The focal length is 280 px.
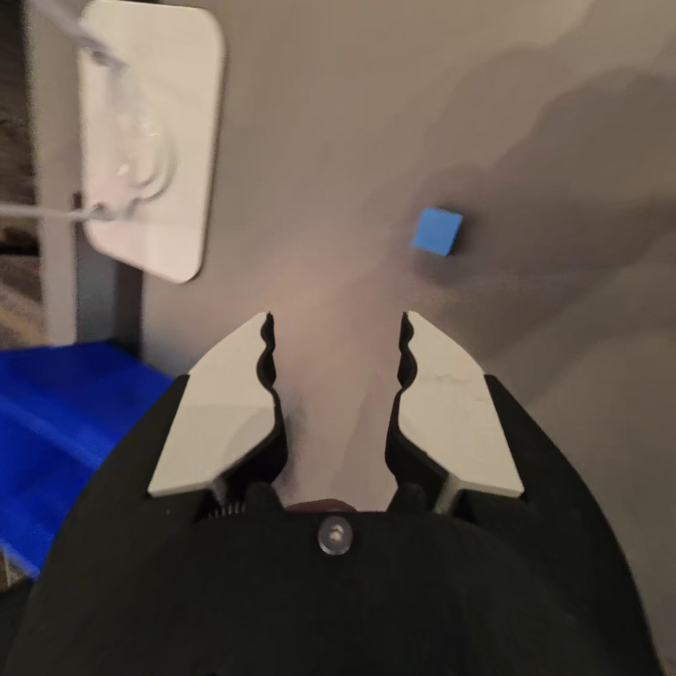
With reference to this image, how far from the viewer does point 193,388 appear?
84mm

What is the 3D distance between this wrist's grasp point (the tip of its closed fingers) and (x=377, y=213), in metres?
0.123

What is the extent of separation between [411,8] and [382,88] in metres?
0.044

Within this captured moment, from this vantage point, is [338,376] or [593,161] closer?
[593,161]

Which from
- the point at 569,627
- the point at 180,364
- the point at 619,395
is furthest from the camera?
the point at 180,364

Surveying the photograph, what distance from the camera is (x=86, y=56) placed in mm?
275

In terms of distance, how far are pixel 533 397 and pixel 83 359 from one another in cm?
45.0

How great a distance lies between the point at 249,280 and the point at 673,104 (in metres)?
0.307

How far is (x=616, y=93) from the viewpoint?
0.536 ft

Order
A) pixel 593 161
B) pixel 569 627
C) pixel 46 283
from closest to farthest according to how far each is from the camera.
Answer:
pixel 569 627
pixel 593 161
pixel 46 283

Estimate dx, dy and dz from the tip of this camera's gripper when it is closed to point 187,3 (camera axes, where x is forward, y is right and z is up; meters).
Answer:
(0.092, -0.124, 0.266)

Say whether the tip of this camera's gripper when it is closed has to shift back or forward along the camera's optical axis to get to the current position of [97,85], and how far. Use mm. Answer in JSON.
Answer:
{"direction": "forward", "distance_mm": 136}

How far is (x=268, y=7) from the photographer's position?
0.704 feet

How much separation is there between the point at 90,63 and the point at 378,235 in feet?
1.091

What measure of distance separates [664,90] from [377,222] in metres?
0.170

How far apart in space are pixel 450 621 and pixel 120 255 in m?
0.410

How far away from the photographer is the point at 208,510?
0.060 metres

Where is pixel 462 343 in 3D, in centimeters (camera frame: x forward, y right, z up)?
(22.4, 9.9, -0.5)

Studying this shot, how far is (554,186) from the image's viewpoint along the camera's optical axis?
0.183m

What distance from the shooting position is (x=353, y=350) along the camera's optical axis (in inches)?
10.15

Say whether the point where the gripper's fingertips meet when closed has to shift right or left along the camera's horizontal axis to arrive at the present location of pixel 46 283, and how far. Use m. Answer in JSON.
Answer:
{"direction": "left", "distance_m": 0.400}

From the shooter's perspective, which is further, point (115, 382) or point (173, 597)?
point (115, 382)

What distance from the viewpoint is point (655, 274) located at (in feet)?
0.577

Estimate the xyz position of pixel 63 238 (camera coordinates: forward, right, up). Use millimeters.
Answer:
(356, -345, 125)

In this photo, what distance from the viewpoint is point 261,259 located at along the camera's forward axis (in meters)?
0.268

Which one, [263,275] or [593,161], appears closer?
[593,161]

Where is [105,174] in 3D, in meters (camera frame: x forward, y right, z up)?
(0.301, -0.247, 0.173)
